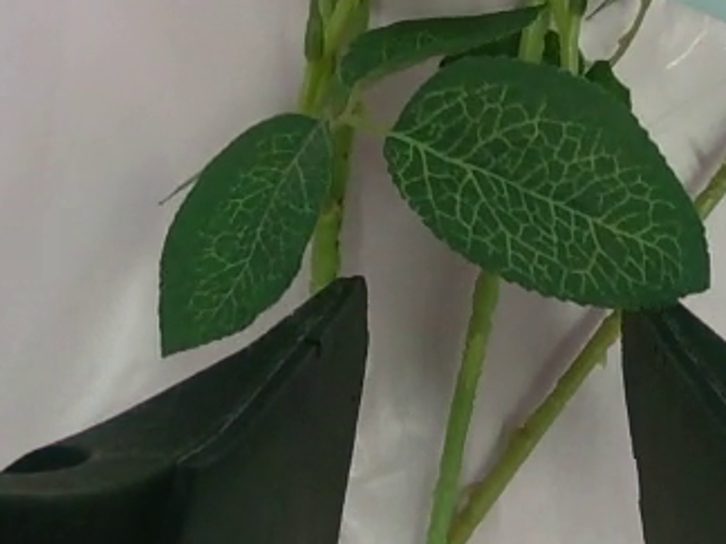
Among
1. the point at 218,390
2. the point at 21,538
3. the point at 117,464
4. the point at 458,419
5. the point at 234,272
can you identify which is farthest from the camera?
the point at 458,419

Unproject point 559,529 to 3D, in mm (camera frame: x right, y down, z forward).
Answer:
(47, 61, 211)

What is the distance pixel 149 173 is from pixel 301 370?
120 mm

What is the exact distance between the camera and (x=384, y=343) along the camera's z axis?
0.690ft

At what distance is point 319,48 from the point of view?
0.181 m

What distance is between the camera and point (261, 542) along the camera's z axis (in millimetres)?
90

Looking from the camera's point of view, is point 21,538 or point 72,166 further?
point 72,166

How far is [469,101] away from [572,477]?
0.115 meters

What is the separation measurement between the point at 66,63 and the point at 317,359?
13.2 cm

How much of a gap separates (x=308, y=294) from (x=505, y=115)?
3.50 inches

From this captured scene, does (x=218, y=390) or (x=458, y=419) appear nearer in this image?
(x=218, y=390)

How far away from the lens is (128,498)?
0.203 ft

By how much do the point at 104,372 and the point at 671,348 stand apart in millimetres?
151

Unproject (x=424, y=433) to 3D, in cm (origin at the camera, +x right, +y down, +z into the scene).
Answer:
(1.5, 3.8, 21.2)

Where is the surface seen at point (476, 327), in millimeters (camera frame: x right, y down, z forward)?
(25, 12, 194)

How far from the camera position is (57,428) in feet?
0.733

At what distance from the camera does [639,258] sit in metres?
0.120

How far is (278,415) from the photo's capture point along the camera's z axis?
95mm

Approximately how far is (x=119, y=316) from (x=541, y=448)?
10.3 cm

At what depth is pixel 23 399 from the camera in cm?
22.3

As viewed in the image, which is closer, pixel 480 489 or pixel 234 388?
pixel 234 388

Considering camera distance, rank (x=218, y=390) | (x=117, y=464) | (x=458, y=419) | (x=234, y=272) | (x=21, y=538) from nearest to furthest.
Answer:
(x=21, y=538), (x=117, y=464), (x=218, y=390), (x=234, y=272), (x=458, y=419)

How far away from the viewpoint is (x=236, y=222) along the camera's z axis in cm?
14.4
